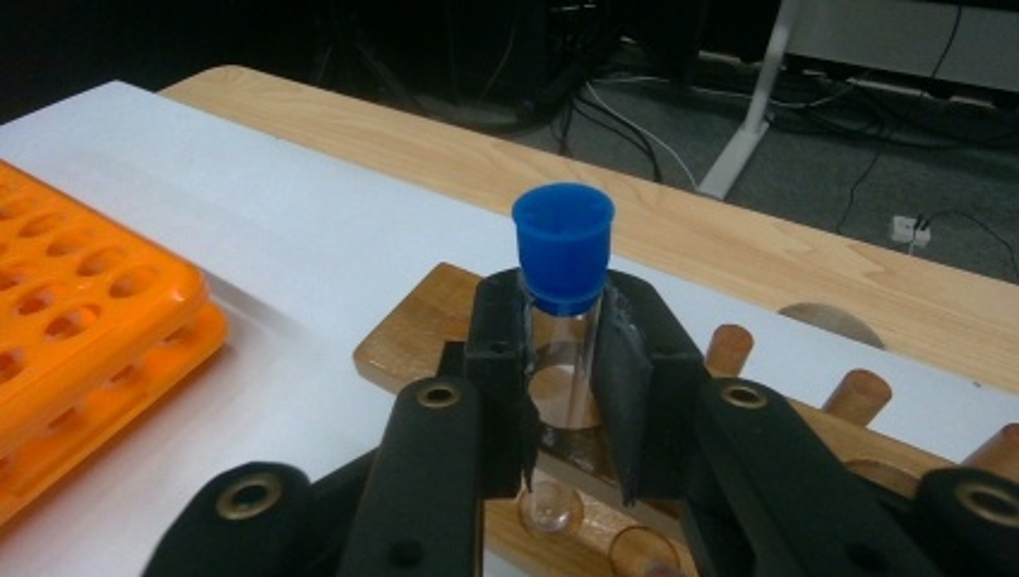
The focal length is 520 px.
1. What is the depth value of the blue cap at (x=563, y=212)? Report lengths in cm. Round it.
7
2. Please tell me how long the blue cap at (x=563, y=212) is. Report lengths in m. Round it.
0.02
